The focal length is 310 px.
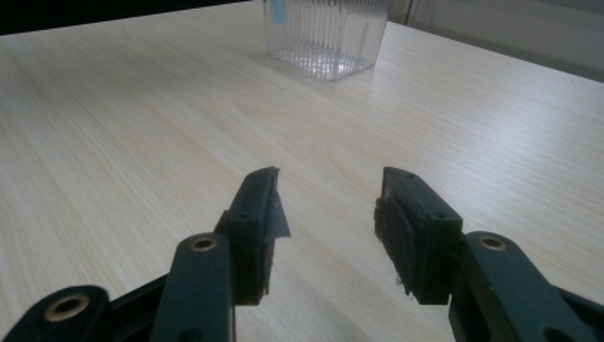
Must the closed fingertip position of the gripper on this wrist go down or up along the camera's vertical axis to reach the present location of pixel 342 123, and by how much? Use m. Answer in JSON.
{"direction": "up", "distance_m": 0.045}

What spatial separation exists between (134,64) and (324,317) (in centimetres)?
29.3

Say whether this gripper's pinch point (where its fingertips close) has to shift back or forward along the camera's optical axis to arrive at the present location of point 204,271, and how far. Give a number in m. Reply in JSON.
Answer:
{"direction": "back", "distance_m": 0.054}

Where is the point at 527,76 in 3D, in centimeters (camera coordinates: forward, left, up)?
(36.1, -26.6, 11.1)

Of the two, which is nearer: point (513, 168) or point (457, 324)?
point (457, 324)

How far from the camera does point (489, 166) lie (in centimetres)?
22.3

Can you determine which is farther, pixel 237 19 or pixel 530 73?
pixel 237 19

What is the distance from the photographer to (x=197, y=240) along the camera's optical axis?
0.220ft

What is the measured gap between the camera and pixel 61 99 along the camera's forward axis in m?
0.244

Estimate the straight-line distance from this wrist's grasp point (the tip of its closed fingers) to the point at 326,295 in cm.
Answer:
5.7

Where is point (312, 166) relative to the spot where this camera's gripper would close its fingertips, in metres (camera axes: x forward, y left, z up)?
(0.094, 0.001, 0.010)

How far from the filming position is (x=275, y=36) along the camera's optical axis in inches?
12.77

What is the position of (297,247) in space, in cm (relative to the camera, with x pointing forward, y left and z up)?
(15.7, 0.2, -3.9)

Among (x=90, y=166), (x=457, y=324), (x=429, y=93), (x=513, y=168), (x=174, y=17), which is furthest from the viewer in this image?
(x=174, y=17)

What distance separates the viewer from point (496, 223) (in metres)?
0.181

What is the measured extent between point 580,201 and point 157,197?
266 mm

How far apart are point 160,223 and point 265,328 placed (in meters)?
0.078

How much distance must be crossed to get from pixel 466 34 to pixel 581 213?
1.577 metres

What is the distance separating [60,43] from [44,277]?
0.979ft

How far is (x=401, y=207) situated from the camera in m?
0.086

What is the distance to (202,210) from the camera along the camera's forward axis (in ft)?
0.559

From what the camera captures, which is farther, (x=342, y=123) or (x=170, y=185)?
(x=342, y=123)

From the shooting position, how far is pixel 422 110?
0.908ft

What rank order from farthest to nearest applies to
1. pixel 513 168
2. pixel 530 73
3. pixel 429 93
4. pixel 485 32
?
pixel 485 32, pixel 530 73, pixel 429 93, pixel 513 168

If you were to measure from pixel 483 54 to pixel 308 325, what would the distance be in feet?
1.391

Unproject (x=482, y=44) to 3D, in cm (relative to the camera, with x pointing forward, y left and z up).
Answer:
(145.5, -85.5, 59.6)

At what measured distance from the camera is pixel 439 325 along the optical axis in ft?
0.437
